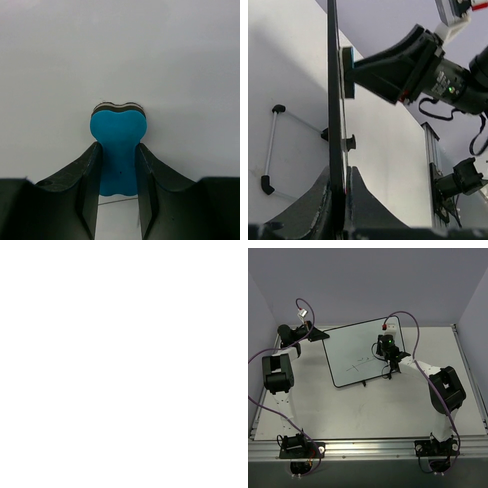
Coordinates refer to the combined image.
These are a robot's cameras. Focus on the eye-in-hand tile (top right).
Is the arm lined up on the eraser at (x=348, y=73), give or take 2 inches?

no

How far ahead along the tool axis is the eraser at (x=348, y=73) from the TCP?

9.5 inches

